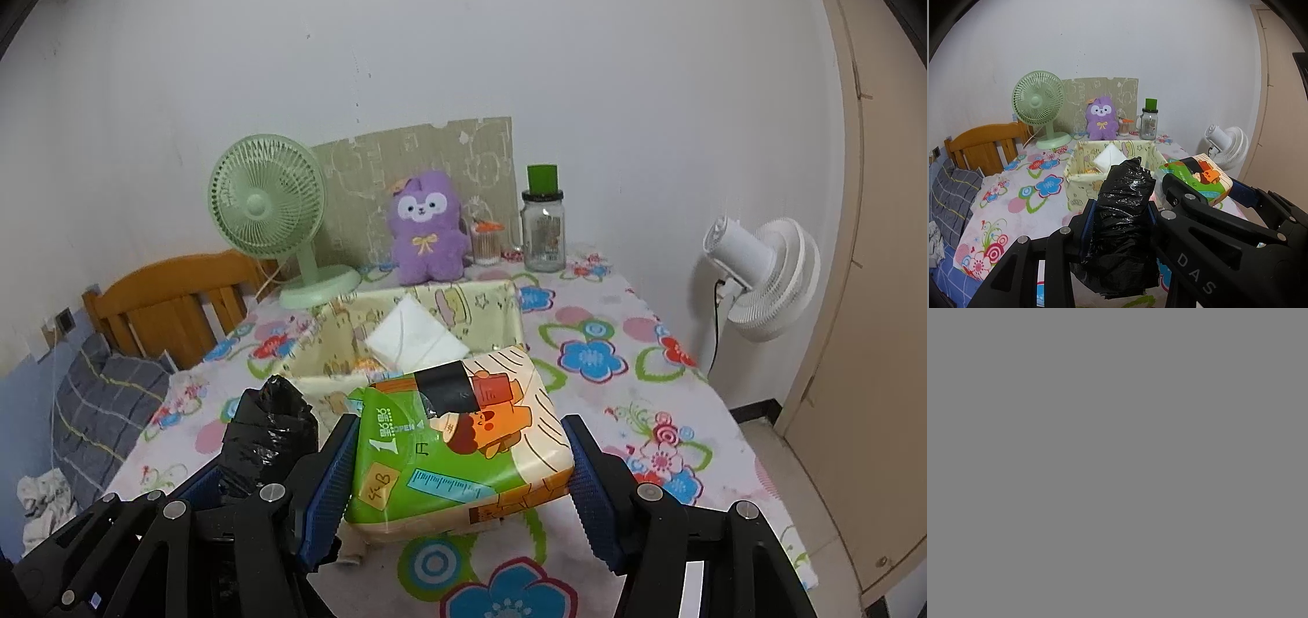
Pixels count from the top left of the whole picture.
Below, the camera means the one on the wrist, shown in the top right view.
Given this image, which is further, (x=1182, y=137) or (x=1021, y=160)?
(x=1182, y=137)

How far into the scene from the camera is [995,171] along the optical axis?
714 mm

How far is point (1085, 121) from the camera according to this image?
706 mm

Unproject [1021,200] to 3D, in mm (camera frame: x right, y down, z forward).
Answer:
(-250, 88, 300)

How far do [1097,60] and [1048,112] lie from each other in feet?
1.159

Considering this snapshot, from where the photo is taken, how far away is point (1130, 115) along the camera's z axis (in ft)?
2.373

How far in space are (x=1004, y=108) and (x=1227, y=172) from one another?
169.5 centimetres

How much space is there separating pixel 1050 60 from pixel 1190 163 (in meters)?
0.749

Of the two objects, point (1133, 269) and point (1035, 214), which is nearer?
point (1133, 269)

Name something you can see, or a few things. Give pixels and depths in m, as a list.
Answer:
- yellow fabric box (1080, 182): 0.234 m
- black plastic bag roll (1125, 203): 0.095 m

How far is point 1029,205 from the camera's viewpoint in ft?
0.946

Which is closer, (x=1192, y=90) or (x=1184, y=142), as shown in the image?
(x=1192, y=90)

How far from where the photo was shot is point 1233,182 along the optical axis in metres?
0.115

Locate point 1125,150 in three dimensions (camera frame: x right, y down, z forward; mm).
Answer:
(15, -38, 376)

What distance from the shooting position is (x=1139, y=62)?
22.90 inches

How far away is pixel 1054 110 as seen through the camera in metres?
0.470

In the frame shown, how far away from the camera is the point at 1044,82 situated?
394mm

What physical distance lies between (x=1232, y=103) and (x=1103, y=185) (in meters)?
1.107
